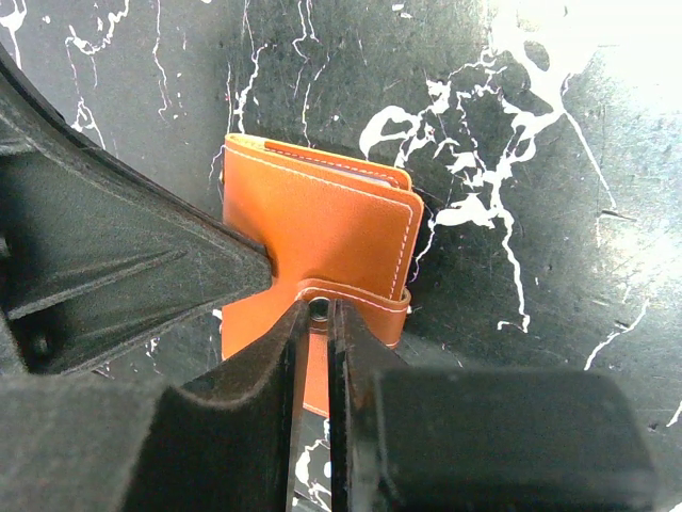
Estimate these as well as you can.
Project the fingertip-to-card holder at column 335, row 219 vector onto the approach axis: how long is it (centimeters)? Roughly is fine.

about 2 centimetres

